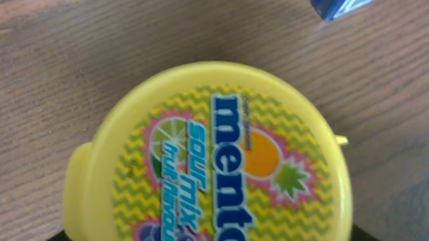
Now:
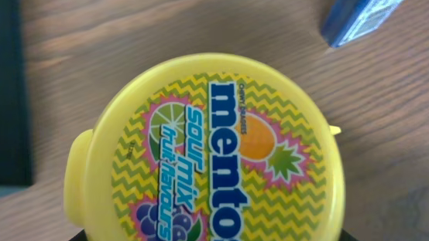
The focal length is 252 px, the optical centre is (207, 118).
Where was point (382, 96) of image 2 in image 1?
[382, 76]
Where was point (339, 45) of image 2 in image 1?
[334, 17]
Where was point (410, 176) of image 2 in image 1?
[414, 167]
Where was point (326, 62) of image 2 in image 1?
[319, 38]
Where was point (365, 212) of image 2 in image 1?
[365, 210]
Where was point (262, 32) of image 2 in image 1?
[246, 2]
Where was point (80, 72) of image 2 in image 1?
[22, 49]
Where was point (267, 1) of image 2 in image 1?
out of view
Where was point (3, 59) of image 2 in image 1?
out of view
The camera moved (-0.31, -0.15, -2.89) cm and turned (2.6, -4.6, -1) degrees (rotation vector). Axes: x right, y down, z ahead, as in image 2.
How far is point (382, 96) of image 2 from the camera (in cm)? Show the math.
In image 1: (382, 76)
Lens distortion: small
With the camera's turn undone = (382, 76) rotated by (-2.6, 4.6, 1) degrees = (413, 89)
Parallax in x = 413 - 382 = 31 px
Pixels from centre = 413 - 207 = 206 px
Depth = (focal length * move right - pixels from centre * move ahead) / parallax = (252 * (-0.31) - 206 * (-2.89)) / 31 = (-78.12 - (-595.34)) / 31 = 517.22 / 31 = 16.7 cm
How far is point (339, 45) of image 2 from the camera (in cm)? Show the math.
In image 1: (334, 17)
Lens distortion: small
With the camera's turn undone = (334, 17) rotated by (-2.6, 4.6, 1) degrees = (360, 28)
Parallax in x = 360 - 339 = 21 px
Pixels from centre = 360 - 207 = 153 px
Depth = (focal length * move right - pixels from centre * move ahead) / parallax = (252 * (-0.31) - 153 * (-2.89)) / 21 = (-78.12 - (-442.17)) / 21 = 364.05 / 21 = 17.3 cm
